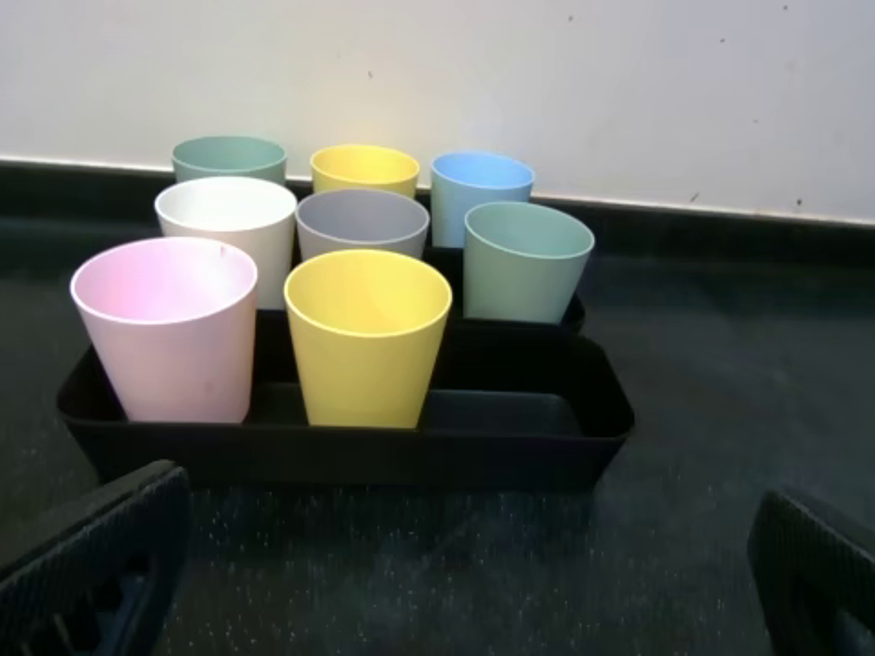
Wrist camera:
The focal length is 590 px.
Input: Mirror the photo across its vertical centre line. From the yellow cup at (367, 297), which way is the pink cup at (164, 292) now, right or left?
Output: right
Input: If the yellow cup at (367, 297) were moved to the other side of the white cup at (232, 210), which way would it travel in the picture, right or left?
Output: left
